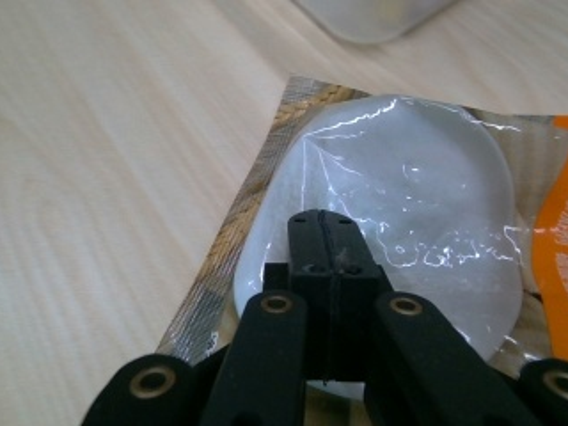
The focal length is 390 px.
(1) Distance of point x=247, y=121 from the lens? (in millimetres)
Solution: 161 millimetres, roughly.
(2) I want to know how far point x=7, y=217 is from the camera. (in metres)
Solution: Around 0.149 metres.
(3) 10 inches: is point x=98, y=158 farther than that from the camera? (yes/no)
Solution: no
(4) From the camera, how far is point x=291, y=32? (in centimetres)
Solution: 17.8 centimetres or so.
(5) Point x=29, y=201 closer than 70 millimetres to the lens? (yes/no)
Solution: no
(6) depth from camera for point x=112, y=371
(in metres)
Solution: 0.127 metres, roughly.
